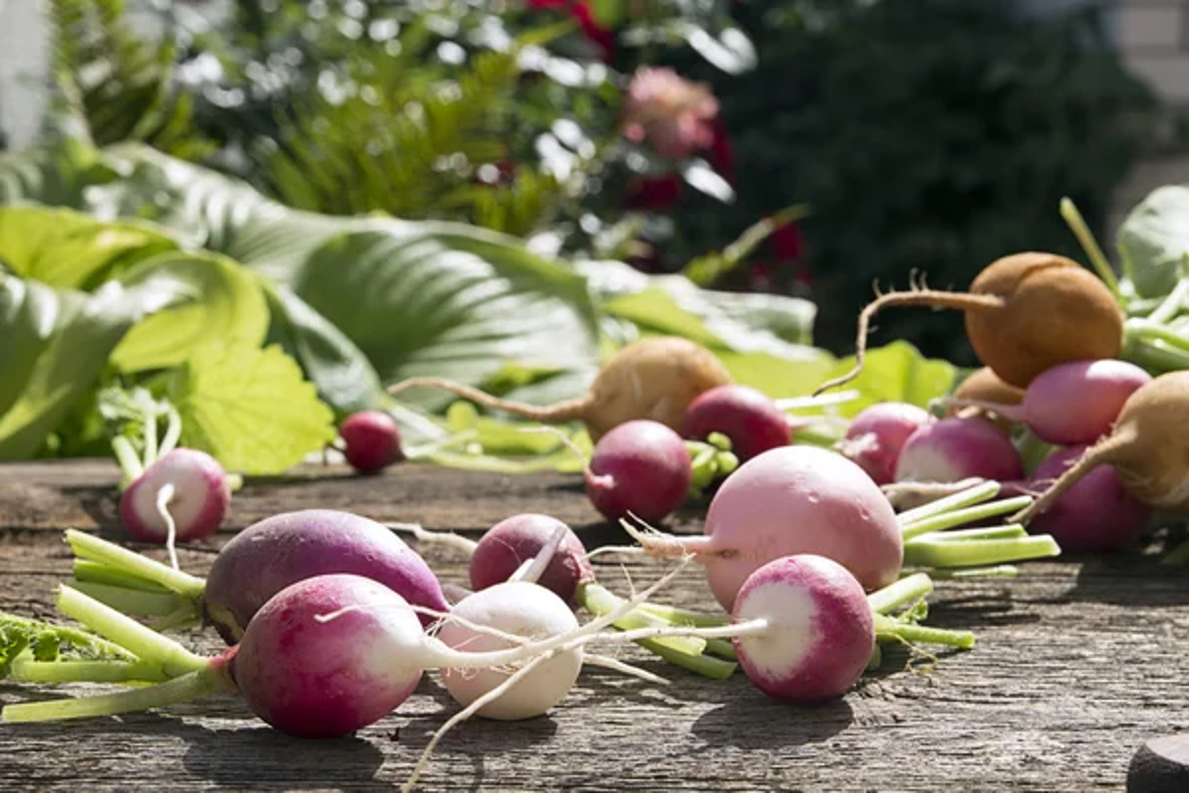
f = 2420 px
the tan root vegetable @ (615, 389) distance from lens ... 78.8 centimeters
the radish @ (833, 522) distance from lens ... 57.1 centimeters
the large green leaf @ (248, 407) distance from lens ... 78.4 centimeters
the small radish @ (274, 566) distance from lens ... 53.4 centimeters
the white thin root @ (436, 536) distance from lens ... 57.8 centimeters
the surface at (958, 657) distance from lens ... 55.7 centimeters
